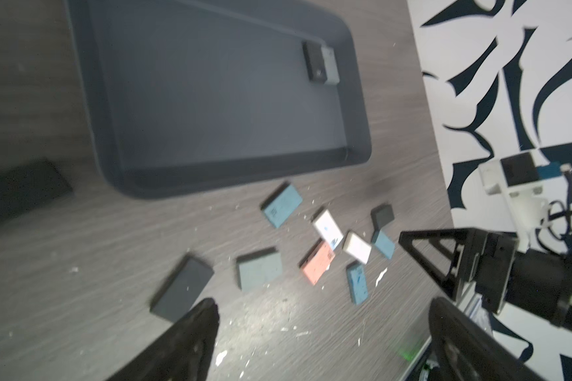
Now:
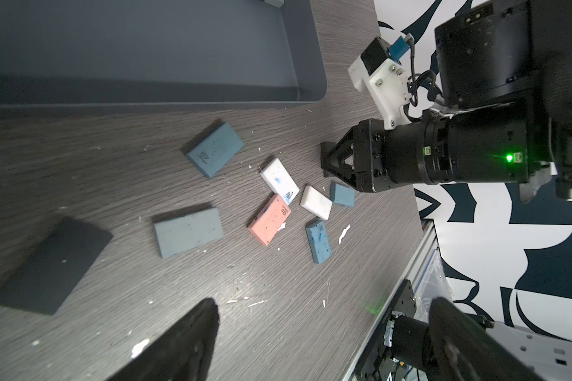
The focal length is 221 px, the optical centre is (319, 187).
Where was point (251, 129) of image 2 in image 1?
[307, 186]
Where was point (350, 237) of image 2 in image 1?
[387, 280]
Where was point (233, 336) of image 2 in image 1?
[283, 360]
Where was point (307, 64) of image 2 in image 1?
[355, 130]
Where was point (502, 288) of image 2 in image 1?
[562, 356]
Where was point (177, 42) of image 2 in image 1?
[262, 127]
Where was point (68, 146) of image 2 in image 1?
[195, 208]
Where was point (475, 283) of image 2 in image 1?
[528, 344]
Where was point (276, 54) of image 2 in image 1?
[331, 122]
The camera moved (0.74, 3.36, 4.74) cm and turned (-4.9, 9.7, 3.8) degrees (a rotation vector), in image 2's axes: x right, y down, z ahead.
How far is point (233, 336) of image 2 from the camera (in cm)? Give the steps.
Match in image 1: (283, 360)
Lens distortion: small, but non-square pixels can throw off triangulation
Depth ≈ 19.8 cm
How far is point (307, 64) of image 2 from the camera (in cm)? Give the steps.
Match in image 1: (355, 130)
Lens distortion: small, but non-square pixels can throw off triangulation
Depth ≈ 26.6 cm
